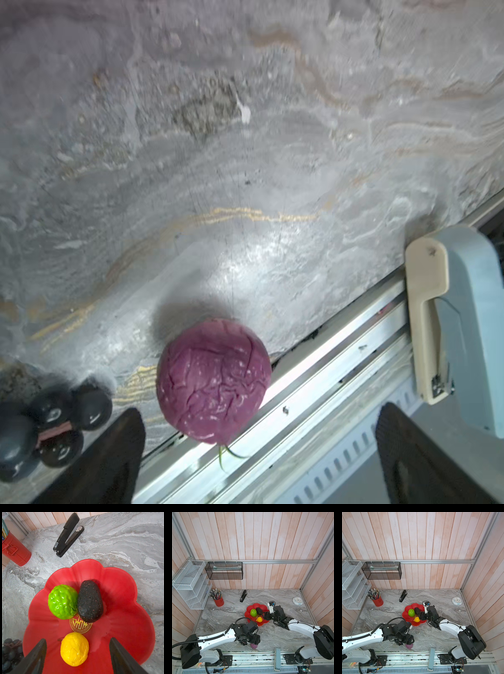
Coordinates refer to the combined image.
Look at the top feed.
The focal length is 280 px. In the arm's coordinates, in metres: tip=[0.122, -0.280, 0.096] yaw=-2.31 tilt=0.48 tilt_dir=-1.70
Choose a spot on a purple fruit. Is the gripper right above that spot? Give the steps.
Purple fruit: pixel (213, 383)
Spot straight below the gripper: (224, 363)
Error right in the image ≈ -0.006 m
Error up in the image ≈ -0.007 m
Image right, in the arm's axes = (cos(yaw), sin(yaw)) = (cos(-2.31), sin(-2.31)) = (-0.674, -0.739)
Image up, in the arm's axes = (-sin(yaw), cos(yaw)) = (0.739, -0.674)
Move = error right · image right + error up · image up = -0.006 · (-0.674, -0.739) + (-0.007) · (0.739, -0.674) = (-0.001, 0.009) m
Target = tip + move = (0.122, -0.280) + (-0.001, 0.009) = (0.121, -0.271) m
Distance to move = √((-0.001)² + 0.009²) = 0.009 m
Lined up (within 0.02 m)? 0.009 < 0.02, so yes
